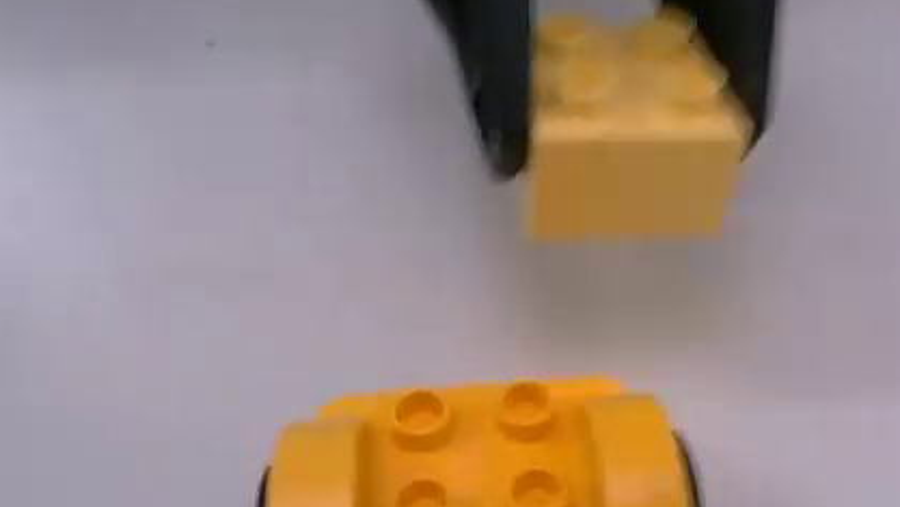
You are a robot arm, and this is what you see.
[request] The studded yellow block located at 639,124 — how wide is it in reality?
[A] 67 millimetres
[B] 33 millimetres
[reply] B
